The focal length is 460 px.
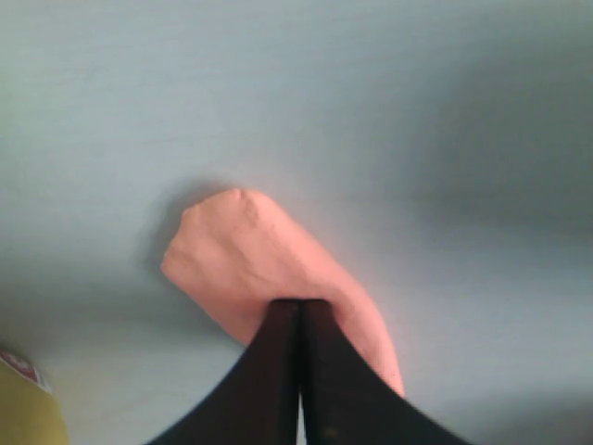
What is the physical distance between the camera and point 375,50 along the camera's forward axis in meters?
0.09

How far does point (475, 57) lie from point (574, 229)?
0.154 feet

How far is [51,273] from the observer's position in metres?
0.12

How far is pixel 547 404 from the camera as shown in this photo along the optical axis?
130mm

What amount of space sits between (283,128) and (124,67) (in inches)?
1.44

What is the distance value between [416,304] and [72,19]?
10.4cm

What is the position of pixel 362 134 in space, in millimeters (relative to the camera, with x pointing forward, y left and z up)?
(101, -15, 15)

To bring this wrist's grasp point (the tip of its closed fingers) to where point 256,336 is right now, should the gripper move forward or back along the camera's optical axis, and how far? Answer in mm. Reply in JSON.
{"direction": "back", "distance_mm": 26}

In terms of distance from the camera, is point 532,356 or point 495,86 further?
point 532,356

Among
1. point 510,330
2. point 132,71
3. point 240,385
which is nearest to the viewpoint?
point 240,385

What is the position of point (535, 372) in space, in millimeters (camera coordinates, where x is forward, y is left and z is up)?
(125, -65, -46)

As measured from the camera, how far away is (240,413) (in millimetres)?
68

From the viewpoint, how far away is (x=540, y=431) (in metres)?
0.14

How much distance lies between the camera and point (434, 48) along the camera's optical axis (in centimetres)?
9.2

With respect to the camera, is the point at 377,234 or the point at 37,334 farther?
the point at 37,334

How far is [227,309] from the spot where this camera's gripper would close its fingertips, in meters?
0.02

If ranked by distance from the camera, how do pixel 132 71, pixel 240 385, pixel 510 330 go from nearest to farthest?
pixel 240 385
pixel 132 71
pixel 510 330

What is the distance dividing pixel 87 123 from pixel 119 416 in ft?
0.32

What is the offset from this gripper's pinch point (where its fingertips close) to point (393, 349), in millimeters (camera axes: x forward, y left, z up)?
(3, -25, -5)

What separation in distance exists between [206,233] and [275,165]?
0.075 feet

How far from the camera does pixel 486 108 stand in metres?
0.10

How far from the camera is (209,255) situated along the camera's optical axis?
110 millimetres

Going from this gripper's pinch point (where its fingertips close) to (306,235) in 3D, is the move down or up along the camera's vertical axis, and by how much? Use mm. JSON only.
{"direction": "up", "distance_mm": 26}

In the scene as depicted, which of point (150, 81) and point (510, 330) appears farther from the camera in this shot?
point (510, 330)

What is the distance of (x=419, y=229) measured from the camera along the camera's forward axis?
4.32 inches

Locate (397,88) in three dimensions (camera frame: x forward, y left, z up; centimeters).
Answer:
(9.6, -2.1, 2.4)
